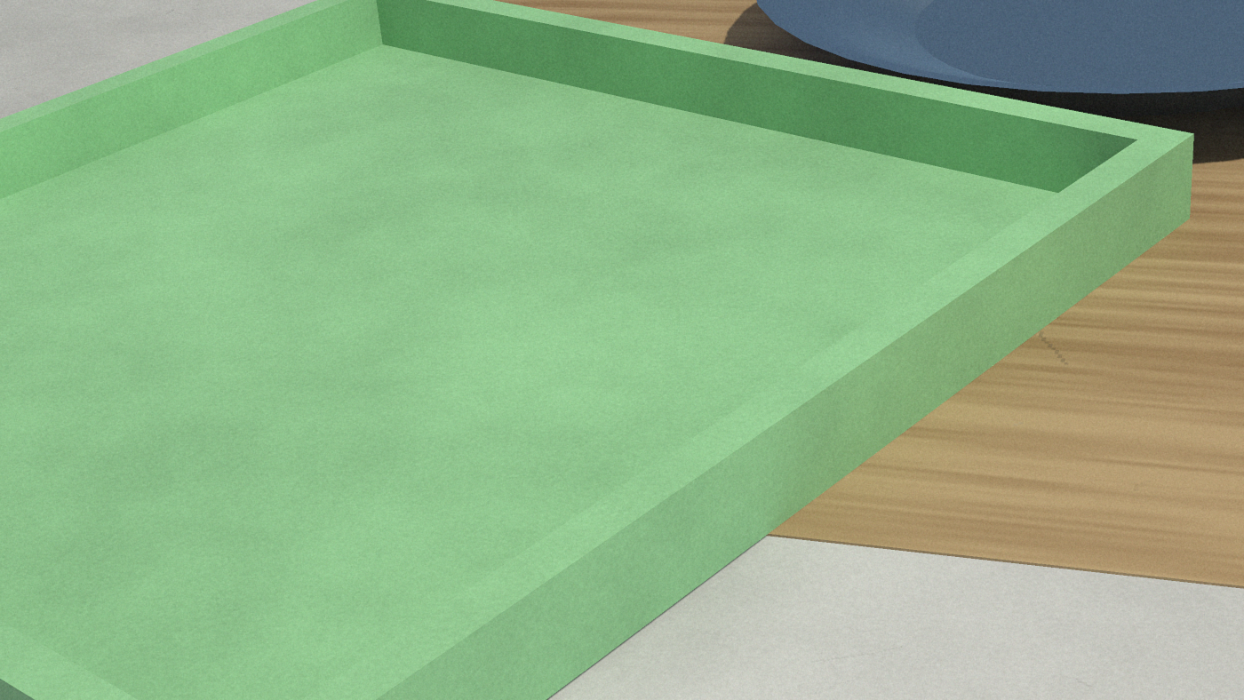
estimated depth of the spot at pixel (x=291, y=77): 49.8 cm.
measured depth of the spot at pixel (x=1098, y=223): 35.9 cm.
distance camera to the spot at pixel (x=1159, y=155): 37.2 cm.
